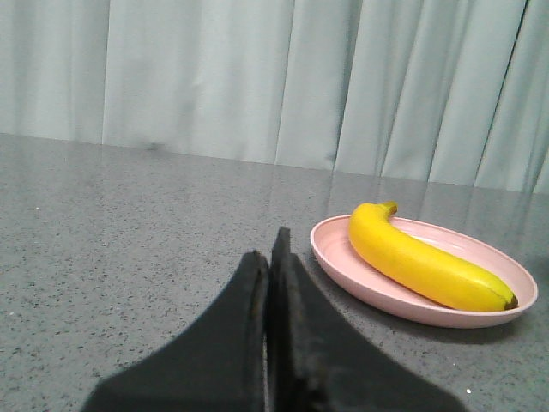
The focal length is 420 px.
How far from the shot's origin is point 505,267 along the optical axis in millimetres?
411

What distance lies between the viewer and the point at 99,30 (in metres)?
0.715

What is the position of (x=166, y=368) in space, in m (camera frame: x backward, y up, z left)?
(-0.062, -0.026, 0.016)

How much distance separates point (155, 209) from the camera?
1.632 ft

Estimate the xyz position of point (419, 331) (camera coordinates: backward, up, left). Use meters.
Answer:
(-0.319, -0.109, -0.109)

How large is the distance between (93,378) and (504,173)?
32.66 inches

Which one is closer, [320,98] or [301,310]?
[301,310]

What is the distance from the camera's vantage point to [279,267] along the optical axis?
113 millimetres

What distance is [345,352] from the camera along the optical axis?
71mm

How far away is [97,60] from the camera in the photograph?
28.73 inches

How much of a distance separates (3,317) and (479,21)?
2.659ft

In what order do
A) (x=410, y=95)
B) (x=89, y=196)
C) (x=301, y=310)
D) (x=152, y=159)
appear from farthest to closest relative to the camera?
(x=410, y=95), (x=152, y=159), (x=89, y=196), (x=301, y=310)

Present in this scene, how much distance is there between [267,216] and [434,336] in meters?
0.252

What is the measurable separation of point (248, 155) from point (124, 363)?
575 millimetres

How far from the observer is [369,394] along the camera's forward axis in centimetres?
5.7

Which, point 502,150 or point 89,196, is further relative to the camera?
point 502,150

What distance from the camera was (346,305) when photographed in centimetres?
34.2

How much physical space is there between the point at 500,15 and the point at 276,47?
39.8 cm

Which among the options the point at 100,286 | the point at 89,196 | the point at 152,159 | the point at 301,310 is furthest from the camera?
the point at 152,159

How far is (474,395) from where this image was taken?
10.20 inches

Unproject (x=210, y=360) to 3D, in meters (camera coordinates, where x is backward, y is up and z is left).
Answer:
(-0.066, -0.027, 0.010)

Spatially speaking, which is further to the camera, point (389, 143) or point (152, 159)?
point (389, 143)

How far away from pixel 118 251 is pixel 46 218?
108mm
